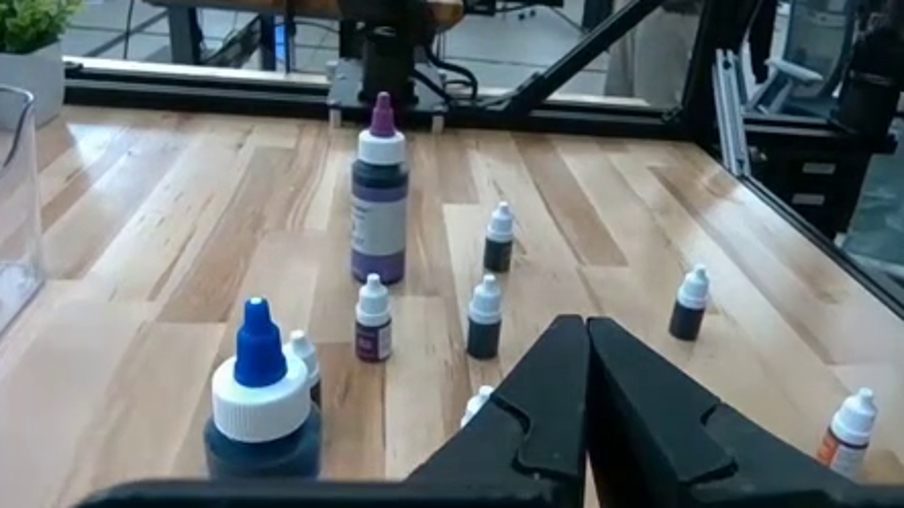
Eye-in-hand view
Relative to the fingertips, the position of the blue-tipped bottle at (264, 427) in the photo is lower.
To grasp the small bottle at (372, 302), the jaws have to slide left.
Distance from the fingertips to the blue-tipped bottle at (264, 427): 0.13 m.
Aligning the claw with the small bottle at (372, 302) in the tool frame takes 0.10 m to the left and 0.10 m down.
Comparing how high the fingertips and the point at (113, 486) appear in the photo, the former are higher.
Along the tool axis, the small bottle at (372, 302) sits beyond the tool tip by 0.22 m.
